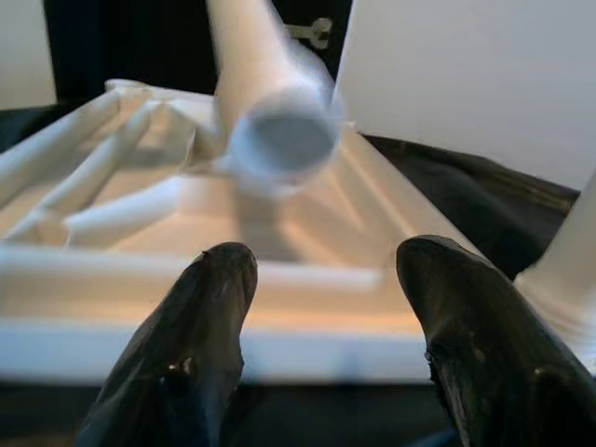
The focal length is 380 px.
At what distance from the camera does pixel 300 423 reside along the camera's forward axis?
0.13 metres

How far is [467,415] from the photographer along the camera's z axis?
0.07 metres

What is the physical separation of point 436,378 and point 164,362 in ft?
0.18

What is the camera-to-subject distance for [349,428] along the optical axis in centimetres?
13.6

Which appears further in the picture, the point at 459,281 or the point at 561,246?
the point at 561,246

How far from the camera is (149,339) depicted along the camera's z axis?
0.06 meters

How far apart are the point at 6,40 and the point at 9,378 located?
963 mm

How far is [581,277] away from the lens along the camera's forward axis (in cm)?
14.7

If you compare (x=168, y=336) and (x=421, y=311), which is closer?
(x=168, y=336)

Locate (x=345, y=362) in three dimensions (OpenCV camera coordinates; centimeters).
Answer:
(1.8, 5.5, 14.3)

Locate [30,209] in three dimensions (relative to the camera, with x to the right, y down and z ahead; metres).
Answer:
(-0.136, -0.005, 0.189)

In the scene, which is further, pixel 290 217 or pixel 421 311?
pixel 290 217

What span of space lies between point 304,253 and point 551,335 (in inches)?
6.57

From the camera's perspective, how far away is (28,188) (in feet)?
0.69

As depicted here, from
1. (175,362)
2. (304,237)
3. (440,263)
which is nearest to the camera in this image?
(175,362)

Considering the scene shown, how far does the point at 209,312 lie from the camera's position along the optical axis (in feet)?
0.23

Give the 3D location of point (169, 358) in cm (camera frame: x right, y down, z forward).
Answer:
(-2.1, 2.3, 6.1)

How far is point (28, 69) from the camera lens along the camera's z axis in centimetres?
82.9

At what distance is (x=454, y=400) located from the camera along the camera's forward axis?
69mm

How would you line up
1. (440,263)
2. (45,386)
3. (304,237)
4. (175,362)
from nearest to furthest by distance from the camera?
(175,362) → (440,263) → (45,386) → (304,237)

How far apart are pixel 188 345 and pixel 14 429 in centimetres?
10.1

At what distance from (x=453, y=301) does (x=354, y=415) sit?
88 mm
